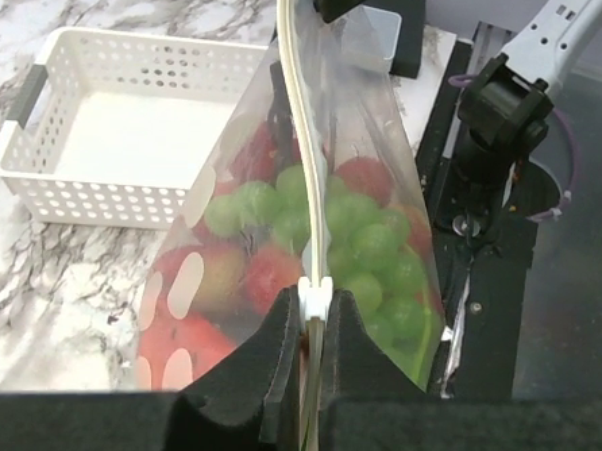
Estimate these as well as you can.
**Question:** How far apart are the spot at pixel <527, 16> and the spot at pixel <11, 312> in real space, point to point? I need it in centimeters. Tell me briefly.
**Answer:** Close to 76 cm.

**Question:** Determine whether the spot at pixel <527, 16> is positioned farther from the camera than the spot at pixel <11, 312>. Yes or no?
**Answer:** Yes.

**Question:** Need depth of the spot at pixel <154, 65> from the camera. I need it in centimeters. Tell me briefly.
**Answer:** 63 cm from the camera.

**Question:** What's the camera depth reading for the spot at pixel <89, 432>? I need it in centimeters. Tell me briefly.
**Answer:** 3 cm.

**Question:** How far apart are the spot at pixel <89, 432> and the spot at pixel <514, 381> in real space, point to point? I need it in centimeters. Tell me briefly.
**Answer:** Just about 51 cm.

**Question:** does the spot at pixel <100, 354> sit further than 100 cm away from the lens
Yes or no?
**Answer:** No.

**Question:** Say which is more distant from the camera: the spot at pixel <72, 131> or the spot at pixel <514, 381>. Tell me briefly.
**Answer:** The more distant is the spot at pixel <72, 131>.

